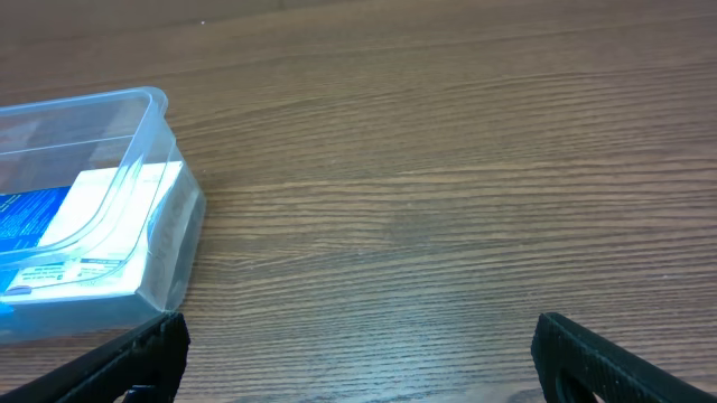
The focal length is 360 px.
[INFO] side shift to align with the container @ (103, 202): Left 159 mm.
[INFO] end effector approach offset of the container: 132 mm.
